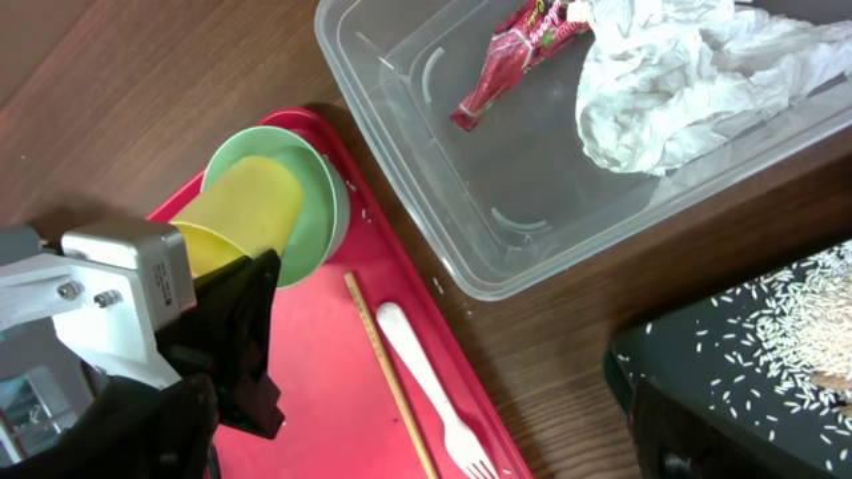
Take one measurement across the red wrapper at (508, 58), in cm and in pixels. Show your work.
Actual span ~ 3.1 cm
Opposite edges: (491, 37), (522, 74)
Apparent span = sqrt((522 - 491)**2 + (74 - 37)**2) = 48 px
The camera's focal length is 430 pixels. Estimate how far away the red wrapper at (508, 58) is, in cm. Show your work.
Depth = focal length * actual span / apparent span = 430 * 3.1 / 48 = 27.8 cm
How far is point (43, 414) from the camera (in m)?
0.38
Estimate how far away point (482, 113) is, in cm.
30.5
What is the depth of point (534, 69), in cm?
29.3
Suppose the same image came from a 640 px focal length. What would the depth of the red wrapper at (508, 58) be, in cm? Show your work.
Depth = focal length * actual span / apparent span = 640 * 3.1 / 48 = 41.3 cm
